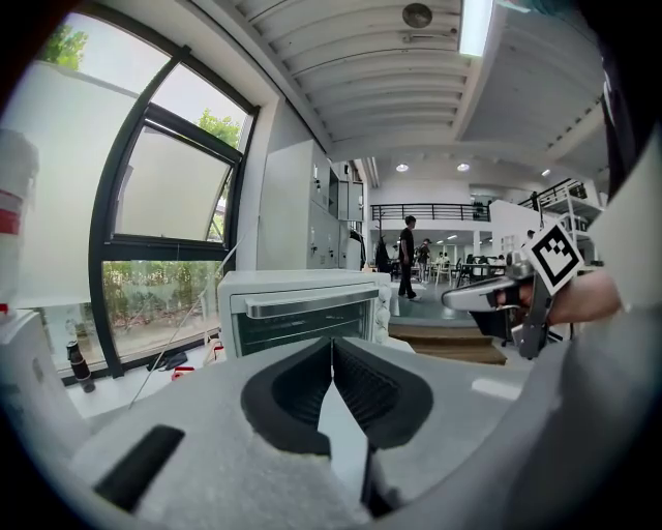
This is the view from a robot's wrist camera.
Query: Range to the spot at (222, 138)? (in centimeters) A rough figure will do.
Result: The spot at (222, 138) sits about 95 cm away.
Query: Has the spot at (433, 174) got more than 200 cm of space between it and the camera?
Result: yes
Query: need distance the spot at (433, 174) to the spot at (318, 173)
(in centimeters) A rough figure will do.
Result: I'd say 720 cm.
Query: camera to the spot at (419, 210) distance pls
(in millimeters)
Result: Roughly 6096 mm.
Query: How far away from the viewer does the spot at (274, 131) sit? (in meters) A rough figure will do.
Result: It's roughly 1.08 m from the lens.
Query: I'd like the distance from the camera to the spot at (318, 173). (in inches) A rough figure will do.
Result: About 39 in from the camera.
